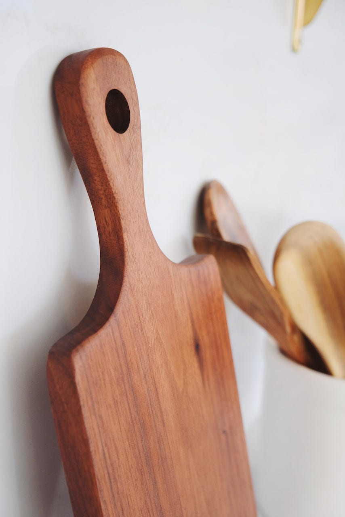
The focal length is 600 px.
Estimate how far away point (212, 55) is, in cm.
38.1
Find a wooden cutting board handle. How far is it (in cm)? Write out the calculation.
Position in the image: (108, 156)
Opposite edges: (90, 51), (112, 305)
Apparent size = sqrt((112 - 90)^2 + (305 - 51)^2) = 255 px
True size: about 11.7 cm
Distance = focal length * true size / apparent size = 600 * 11.7 / 255 = 27.5 cm
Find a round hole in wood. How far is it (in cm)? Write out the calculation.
Position in the image: (117, 111)
Opposite edges: (113, 90), (121, 132)
Apparent size = sqrt((121 - 113)^2 + (132 - 90)^2) = 43 px
True size: about 2.1 cm
Distance = focal length * true size / apparent size = 600 * 2.1 / 43 = 29.3 cm
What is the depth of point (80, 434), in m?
0.256
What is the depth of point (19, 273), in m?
0.267
